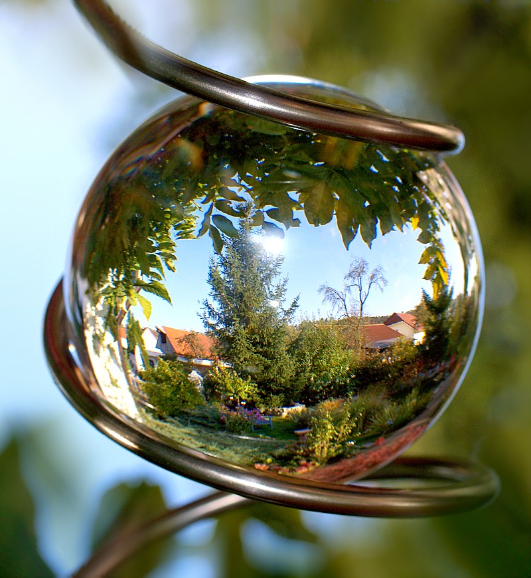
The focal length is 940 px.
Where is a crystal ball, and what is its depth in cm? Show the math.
Pixel: (275, 288)
Edges: (76, 235), (474, 345)
Size in the image = √((474 − 76)² + (345 − 235)²) = 413 px
Physical size ≈ 5.6 cm
Depth = focal length × physical size ÷ size in the image = 940 × 5.6 ÷ 413 = 12.7 cm
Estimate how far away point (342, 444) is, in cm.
13.3
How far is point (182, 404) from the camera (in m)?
0.130
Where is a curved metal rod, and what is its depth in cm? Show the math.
Pixel: (249, 479)
Edges: (60, 386), (485, 502)
Size in the image = √((485 − 60)² + (502 − 386)²) = 441 px
Physical size ≈ 6.7 cm
Depth = focal length × physical size ÷ size in the image = 940 × 6.7 ÷ 441 = 14.3 cm
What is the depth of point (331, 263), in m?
0.123
